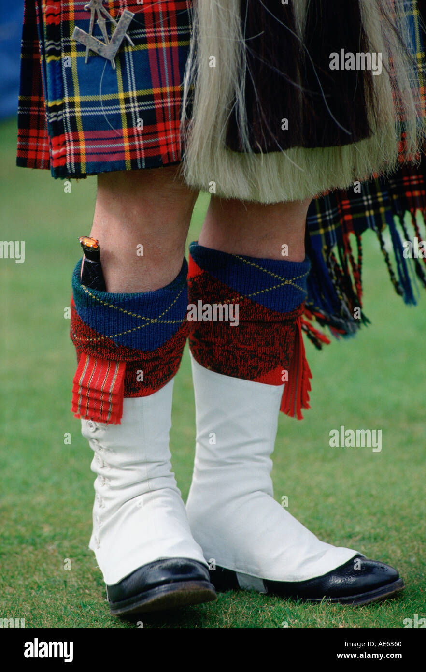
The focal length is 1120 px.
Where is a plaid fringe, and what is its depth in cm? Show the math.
Pixel: (98, 389)
Opposite edges: (96, 357), (100, 421)
Size in pixels = sqrt((100 - 96)^2 + (421 - 357)^2) = 64 px
Actual size: about 8.2 cm
Depth = focal length * actual size / size in pixels = 1120 * 8.2 / 64 = 143.5 cm
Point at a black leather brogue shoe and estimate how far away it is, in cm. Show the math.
Pixel: (327, 585)
Opposite edges: (214, 584), (403, 582)
Size in pixels = sqrt((403 - 214)^2 + (584 - 582)^2) = 189 px
Actual size: about 24.7 cm
Depth = focal length * actual size / size in pixels = 1120 * 24.7 / 189 = 146.4 cm
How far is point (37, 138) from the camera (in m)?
1.486
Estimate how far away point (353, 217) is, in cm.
172.8
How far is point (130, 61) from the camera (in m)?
1.323
